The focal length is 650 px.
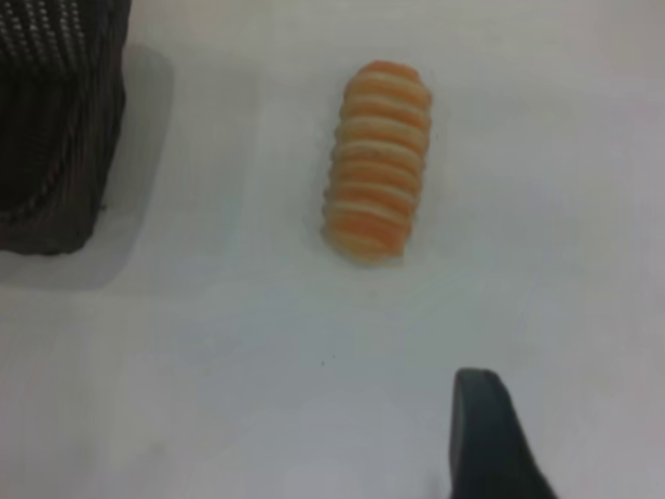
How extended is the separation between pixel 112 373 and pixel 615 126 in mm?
383

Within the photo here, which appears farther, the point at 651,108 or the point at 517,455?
the point at 651,108

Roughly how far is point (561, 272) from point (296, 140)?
0.205m

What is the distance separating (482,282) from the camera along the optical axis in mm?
433

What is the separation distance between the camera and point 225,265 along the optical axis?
444 millimetres

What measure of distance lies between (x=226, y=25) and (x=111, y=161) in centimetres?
14.3

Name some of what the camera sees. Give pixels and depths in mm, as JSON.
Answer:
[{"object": "long bread", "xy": [376, 159], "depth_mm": 423}]

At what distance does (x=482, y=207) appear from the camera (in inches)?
17.83

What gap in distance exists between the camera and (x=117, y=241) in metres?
0.453

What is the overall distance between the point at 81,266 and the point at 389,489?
0.249m

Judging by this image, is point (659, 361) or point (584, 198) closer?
point (659, 361)

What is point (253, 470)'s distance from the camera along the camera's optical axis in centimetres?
39.3

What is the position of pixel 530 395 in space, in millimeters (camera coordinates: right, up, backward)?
(121, -90, -404)

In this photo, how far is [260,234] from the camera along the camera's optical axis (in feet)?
1.480

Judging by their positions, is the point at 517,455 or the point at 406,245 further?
the point at 406,245

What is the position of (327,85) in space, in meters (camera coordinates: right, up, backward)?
(-0.004, 0.123, -0.495)

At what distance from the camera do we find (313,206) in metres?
0.458

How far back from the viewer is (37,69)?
1.519 ft
